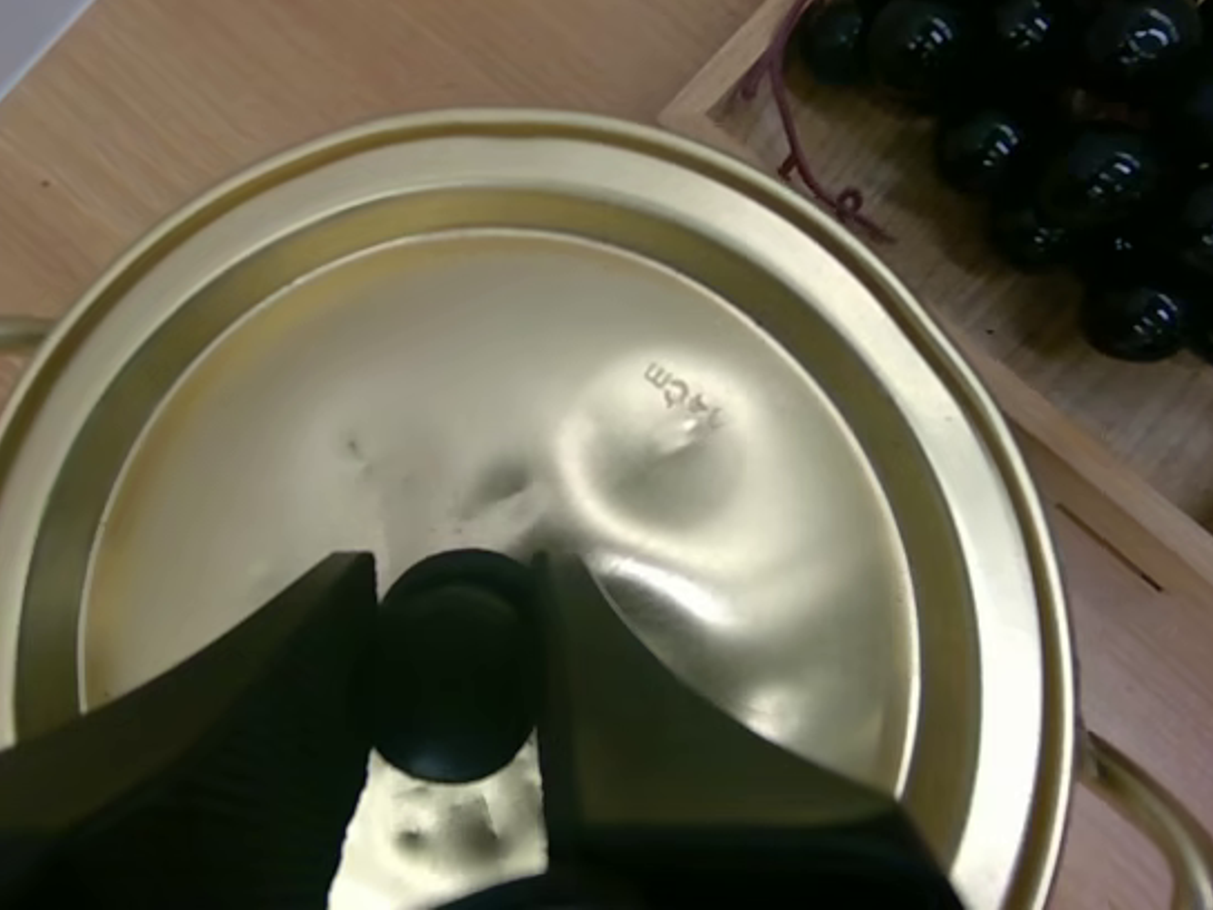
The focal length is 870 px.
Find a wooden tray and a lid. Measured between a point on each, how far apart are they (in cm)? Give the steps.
Wooden tray: at (1136, 447), depth ≈ 19.8 cm
Lid: at (525, 331), depth ≈ 14.4 cm
Gap across the image ≈ 14.1 cm
Depth gap = 19.8 − 14.4 = 5.4 cm
Distance = √(gap across the image² + depth gap²) = √(14.1² + 5.4²) = 15.1 cm
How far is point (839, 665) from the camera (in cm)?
13.6
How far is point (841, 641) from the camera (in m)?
0.136
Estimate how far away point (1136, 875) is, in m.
0.196
